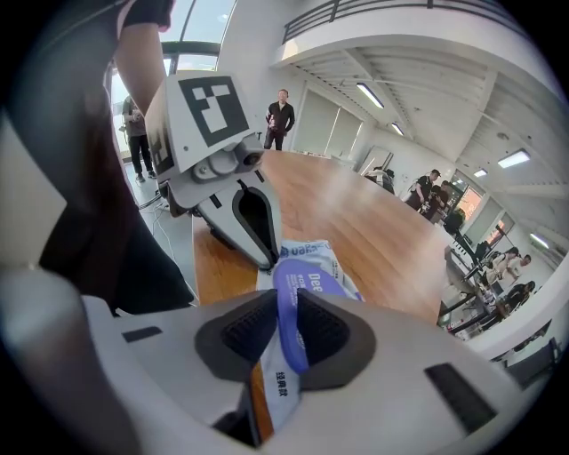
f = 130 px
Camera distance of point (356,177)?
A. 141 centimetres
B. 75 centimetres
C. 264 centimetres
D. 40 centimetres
B

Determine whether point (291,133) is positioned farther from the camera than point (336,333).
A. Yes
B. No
A

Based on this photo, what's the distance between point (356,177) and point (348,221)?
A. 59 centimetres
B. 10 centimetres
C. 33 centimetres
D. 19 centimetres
A

